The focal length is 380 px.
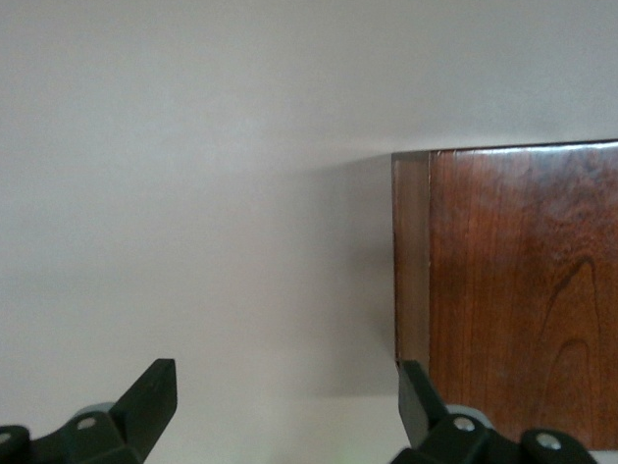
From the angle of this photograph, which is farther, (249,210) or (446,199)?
(249,210)

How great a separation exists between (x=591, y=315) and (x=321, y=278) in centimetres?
35.5

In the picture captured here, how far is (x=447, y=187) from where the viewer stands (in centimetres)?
37.1

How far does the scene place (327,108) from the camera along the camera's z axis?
22.28 inches

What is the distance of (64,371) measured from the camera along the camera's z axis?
665 millimetres

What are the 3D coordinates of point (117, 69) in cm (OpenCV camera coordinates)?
(-28.7, -24.3, 56.8)

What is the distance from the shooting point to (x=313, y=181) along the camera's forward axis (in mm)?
587

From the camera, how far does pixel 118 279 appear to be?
2.067 ft

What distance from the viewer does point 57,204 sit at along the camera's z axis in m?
0.611

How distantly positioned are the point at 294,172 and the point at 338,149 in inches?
2.96

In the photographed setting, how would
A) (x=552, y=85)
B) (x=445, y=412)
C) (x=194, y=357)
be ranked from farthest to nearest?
(x=194, y=357) → (x=552, y=85) → (x=445, y=412)

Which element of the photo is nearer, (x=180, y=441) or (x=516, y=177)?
(x=516, y=177)

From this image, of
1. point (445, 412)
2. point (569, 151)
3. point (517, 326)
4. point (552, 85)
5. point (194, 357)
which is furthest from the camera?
point (194, 357)

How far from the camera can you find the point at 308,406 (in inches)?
25.93

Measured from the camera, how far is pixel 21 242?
0.625 meters

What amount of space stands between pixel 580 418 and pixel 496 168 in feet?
0.970

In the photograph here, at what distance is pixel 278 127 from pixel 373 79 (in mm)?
155

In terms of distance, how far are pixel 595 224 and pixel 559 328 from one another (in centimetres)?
11.3

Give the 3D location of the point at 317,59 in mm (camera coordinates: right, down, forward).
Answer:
(12, -251, 554)

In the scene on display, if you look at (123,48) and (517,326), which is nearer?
(517,326)

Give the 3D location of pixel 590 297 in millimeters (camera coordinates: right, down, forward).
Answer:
(290, 68, 386)

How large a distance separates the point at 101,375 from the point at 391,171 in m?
0.607

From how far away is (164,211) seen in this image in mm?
606
